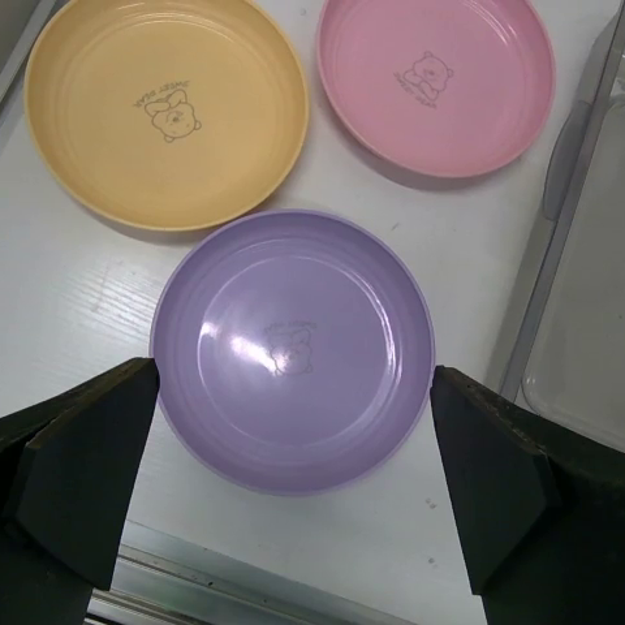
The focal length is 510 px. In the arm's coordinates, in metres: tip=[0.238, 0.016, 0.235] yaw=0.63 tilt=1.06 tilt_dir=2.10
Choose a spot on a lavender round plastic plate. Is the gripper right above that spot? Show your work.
Lavender round plastic plate: pixel (292, 331)
Where the gripper would land: (251, 392)
Error right in the picture ≈ 0.029 m
Error up in the picture ≈ 0.045 m
Picture right, in the arm's axes = (cos(yaw), sin(yaw)) = (cos(0.63), sin(0.63)) = (0.808, 0.589)
Picture up, in the arm's axes = (-sin(yaw), cos(yaw)) = (-0.589, 0.808)
Move = error right · picture right + error up · picture up = 0.029 · (0.808, 0.589) + 0.045 · (-0.589, 0.808) = (-0.003, 0.053) m
Goal = tip + move = (0.238, 0.016) + (-0.003, 0.053) = (0.235, 0.069) m
Distance to move = √((-0.003)² + 0.053²) = 0.053 m
Lined up (within 0.02 m)? 0.053 ≥ 0.02, so no
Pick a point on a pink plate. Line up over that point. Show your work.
Pink plate: pixel (439, 83)
Where the gripper would land: (251, 392)
Error right in the picture ≈ 0.148 m
Error up in the picture ≈ 0.255 m
Picture right, in the arm's axes = (cos(yaw), sin(yaw)) = (cos(0.63), sin(0.63)) = (0.808, 0.589)
Picture up, in the arm's axes = (-sin(yaw), cos(yaw)) = (-0.589, 0.808)
Move = error right · picture right + error up · picture up = 0.148 · (0.808, 0.589) + 0.255 · (-0.589, 0.808) = (-0.031, 0.293) m
Goal = tip + move = (0.238, 0.016) + (-0.031, 0.293) = (0.207, 0.309) m
Distance to move = √((-0.031)² + 0.293²) = 0.295 m
Lined up to begin with (within 0.02 m)? 0.295 ≥ 0.02, so no
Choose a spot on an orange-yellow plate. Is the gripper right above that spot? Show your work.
Orange-yellow plate: pixel (168, 104)
Where the gripper would land: (251, 392)
Error right in the picture ≈ -0.069 m
Error up in the picture ≈ 0.215 m
Picture right, in the arm's axes = (cos(yaw), sin(yaw)) = (cos(0.63), sin(0.63)) = (0.808, 0.589)
Picture up, in the arm's axes = (-sin(yaw), cos(yaw)) = (-0.589, 0.808)
Move = error right · picture right + error up · picture up = -0.069 · (0.808, 0.589) + 0.215 · (-0.589, 0.808) = (-0.182, 0.133) m
Goal = tip + move = (0.238, 0.016) + (-0.182, 0.133) = (0.056, 0.149) m
Distance to move = √((-0.182)² + 0.133²) = 0.225 m
Lined up (within 0.02 m)? 0.225 ≥ 0.02, so no
